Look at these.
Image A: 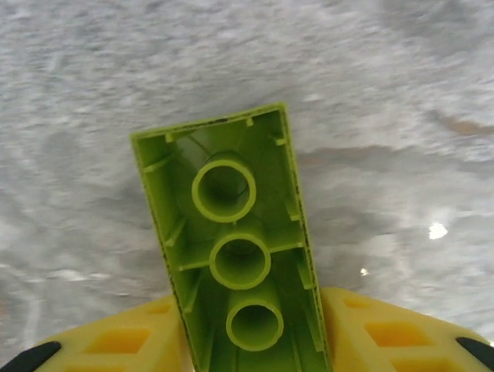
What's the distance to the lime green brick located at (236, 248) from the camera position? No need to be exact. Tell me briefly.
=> 9 centimetres from the camera.
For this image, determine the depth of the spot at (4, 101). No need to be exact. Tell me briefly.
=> About 9 centimetres.
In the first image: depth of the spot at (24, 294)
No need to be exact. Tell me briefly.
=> Roughly 10 centimetres from the viewpoint.
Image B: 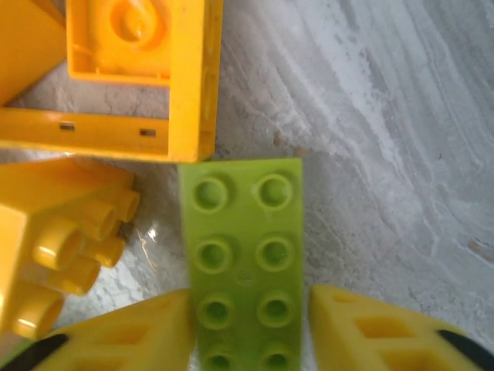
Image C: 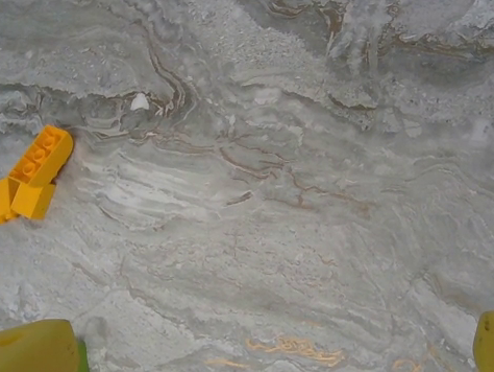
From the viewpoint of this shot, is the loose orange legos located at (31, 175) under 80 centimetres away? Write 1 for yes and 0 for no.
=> 1
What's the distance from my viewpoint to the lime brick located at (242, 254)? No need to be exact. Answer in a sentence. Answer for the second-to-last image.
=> That's 8 centimetres.
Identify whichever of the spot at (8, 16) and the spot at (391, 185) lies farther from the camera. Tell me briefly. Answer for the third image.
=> The spot at (8, 16).
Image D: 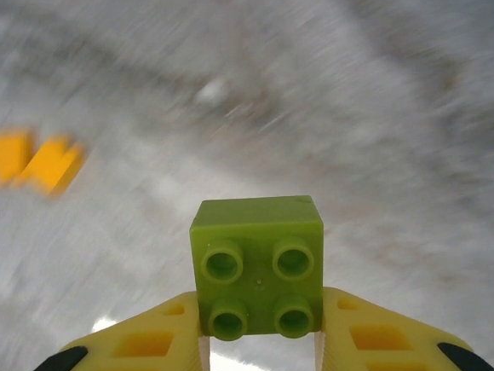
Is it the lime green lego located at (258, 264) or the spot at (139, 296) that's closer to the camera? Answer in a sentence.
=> That's the lime green lego located at (258, 264).
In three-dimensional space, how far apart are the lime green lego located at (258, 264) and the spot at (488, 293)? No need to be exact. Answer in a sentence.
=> That's roughly 25 centimetres.
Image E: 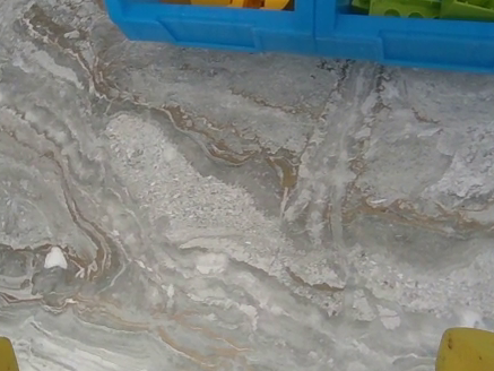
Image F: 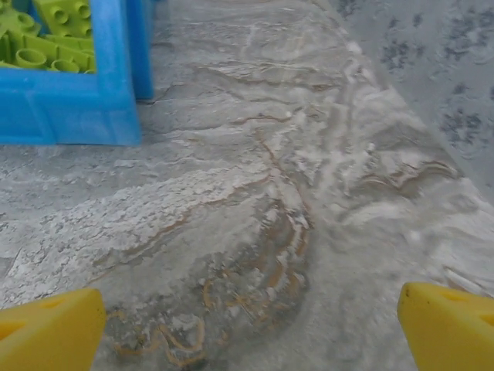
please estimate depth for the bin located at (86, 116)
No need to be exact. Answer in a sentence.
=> It's about 14 centimetres away.
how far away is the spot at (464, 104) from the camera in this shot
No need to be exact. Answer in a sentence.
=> Its depth is about 28 centimetres.
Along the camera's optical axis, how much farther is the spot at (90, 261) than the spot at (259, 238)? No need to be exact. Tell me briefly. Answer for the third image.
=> by 6 centimetres
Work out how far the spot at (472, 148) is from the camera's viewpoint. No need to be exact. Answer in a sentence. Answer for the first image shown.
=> It's roughly 9 centimetres from the lens.
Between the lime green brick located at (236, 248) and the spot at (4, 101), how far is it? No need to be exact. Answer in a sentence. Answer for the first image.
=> They're about 7 centimetres apart.
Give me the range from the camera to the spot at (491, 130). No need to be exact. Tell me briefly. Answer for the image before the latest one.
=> Looks like 30 centimetres.
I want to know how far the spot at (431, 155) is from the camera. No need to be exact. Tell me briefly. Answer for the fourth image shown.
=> Roughly 26 centimetres from the viewpoint.
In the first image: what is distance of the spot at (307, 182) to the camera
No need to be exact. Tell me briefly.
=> Roughly 9 centimetres from the viewpoint.
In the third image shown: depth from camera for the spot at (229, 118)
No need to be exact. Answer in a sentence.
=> I'd estimate 36 centimetres.
